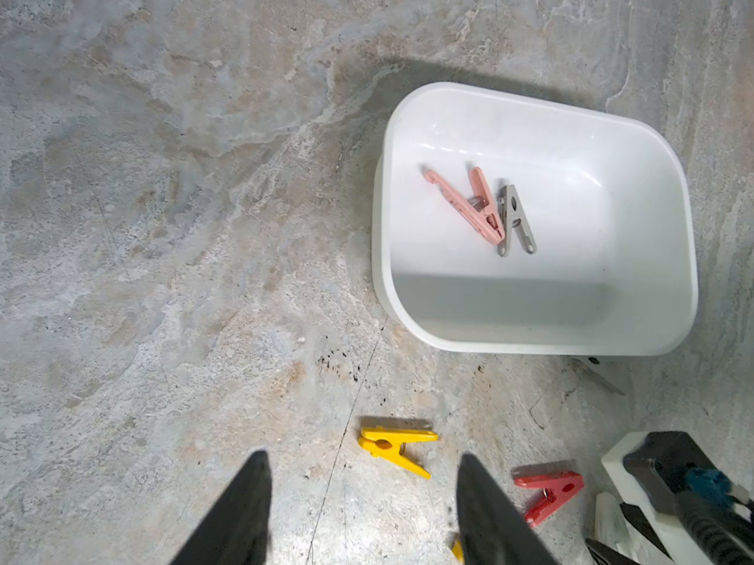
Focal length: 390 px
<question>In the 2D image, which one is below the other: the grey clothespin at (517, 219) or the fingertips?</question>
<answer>The fingertips</answer>
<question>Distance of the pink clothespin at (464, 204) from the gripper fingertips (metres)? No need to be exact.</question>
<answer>Approx. 0.24 m</answer>
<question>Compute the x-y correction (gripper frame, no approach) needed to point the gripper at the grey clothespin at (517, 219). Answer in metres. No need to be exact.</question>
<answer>0.13 m right; 0.04 m down</answer>
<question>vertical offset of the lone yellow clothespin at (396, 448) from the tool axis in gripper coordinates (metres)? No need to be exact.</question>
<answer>0.15 m down</answer>
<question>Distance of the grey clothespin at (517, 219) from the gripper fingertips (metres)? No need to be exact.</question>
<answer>Approx. 0.28 m</answer>
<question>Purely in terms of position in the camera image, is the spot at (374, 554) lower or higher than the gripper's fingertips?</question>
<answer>Lower</answer>
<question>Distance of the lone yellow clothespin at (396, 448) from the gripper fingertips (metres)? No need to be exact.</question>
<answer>Approx. 0.20 m</answer>
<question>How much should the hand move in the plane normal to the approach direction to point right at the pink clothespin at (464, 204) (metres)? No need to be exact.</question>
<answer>0.08 m right; 0.03 m down</answer>
